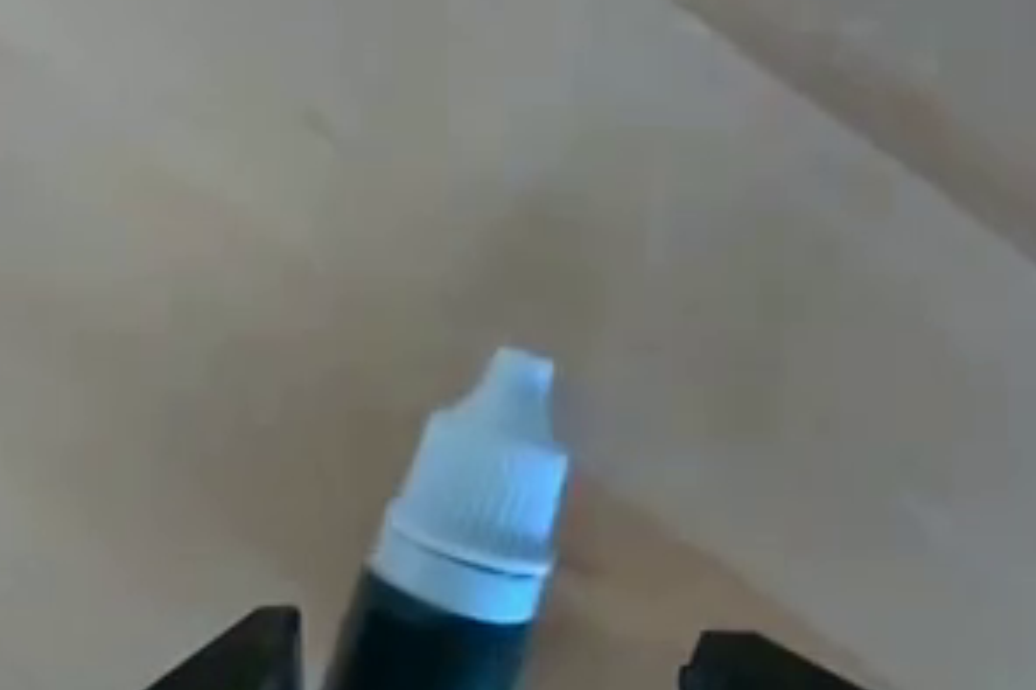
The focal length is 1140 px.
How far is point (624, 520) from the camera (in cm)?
13.3
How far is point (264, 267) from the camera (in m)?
0.13
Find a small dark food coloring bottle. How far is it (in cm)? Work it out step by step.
Pixel: (435, 632)
Endpoints: (369, 562), (533, 614)
Span in pixels = sqrt((533 - 369)**2 + (614 - 562)**2) = 172 px
True span ~ 1.7 cm
Distance from the camera = focal length * true span / span in pixels = 1140 * 1.7 / 172 = 11.3 cm
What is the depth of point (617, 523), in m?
0.13
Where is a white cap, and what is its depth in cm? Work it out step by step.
Pixel: (467, 541)
Endpoints: (415, 455), (559, 508)
Span in pixels = sqrt((559 - 415)**2 + (508 - 455)**2) = 153 px
True span ~ 1.6 cm
Distance from the camera = focal length * true span / span in pixels = 1140 * 1.6 / 153 = 11.9 cm
